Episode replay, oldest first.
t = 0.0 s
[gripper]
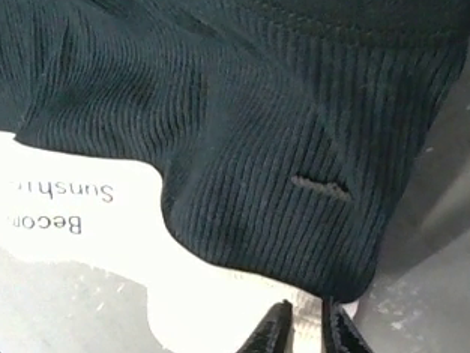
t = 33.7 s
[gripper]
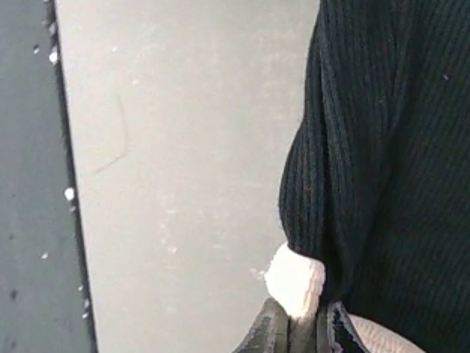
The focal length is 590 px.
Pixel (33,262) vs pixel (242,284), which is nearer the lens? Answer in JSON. {"result": "pixel (242,284)"}
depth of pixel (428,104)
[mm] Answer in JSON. {"result_mm": 138}
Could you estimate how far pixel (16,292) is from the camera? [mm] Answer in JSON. {"result_mm": 276}
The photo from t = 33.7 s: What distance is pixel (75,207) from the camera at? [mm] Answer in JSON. {"result_mm": 251}
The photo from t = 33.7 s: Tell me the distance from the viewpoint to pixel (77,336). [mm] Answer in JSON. {"result_mm": 261}
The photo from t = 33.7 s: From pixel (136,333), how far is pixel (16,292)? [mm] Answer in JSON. {"result_mm": 67}
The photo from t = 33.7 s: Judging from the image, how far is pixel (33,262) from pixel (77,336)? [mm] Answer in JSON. {"result_mm": 38}
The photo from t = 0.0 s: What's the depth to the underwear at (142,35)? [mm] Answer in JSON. {"result_mm": 160}
